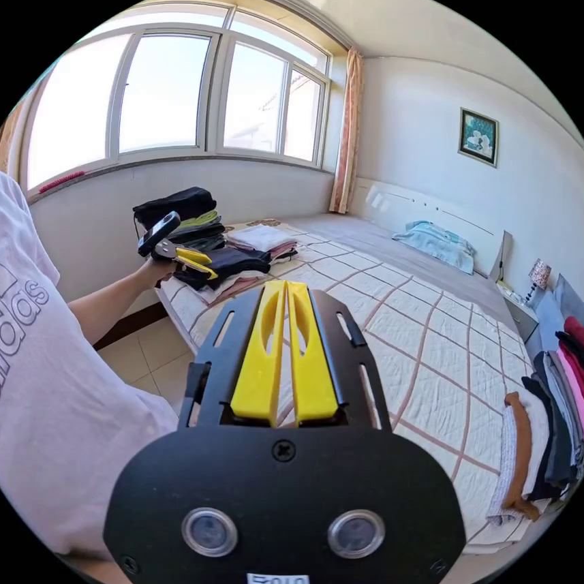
the spot at column 176, row 401 vs the spot at column 386, row 221, which is further away Answer: spot at column 386, row 221
Is it the case that the spot at column 183, row 319 is closer to the camera than the spot at column 360, row 170? Answer: Yes
How far off is the spot at column 364, row 323 from whoever took this picture in cm? Just the number. Answer: 52.8
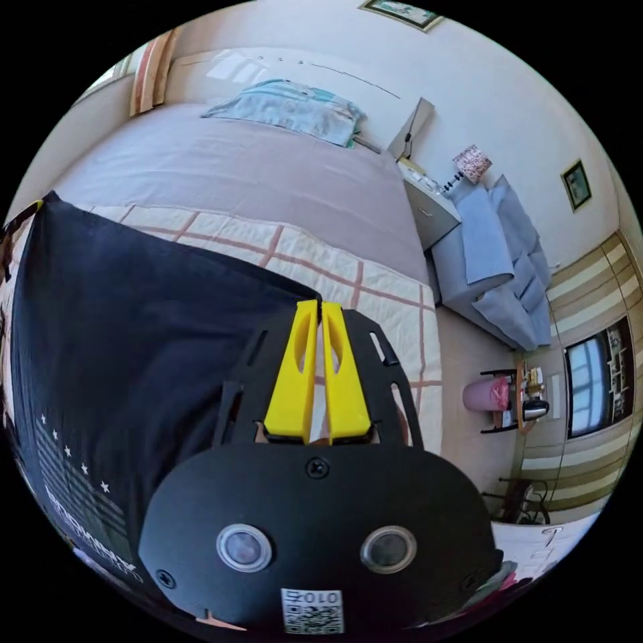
the spot at column 479, row 362 vs the spot at column 325, row 252, which is further away Answer: spot at column 479, row 362
Is it the case that the spot at column 175, row 433 is closer to the camera than the spot at column 340, row 270? Answer: Yes
How far off is the spot at column 186, row 360 from whoever took this picture in cm? Just the number. Answer: 20.7
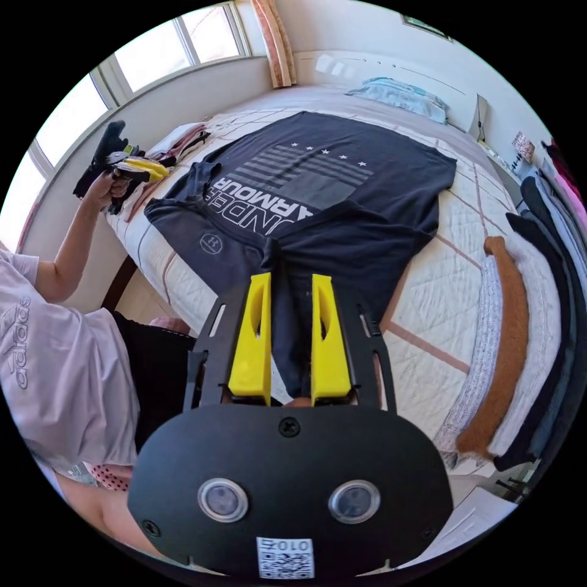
the spot at column 282, row 228 vs the spot at column 348, row 341, which is further away Answer: spot at column 282, row 228
Is it the case that the spot at column 353, row 364 is closer to the camera than the spot at column 280, row 284? Answer: Yes
How far off is the spot at column 307, row 214 from whoever took this picture in cm? Just the number. Answer: 25.2
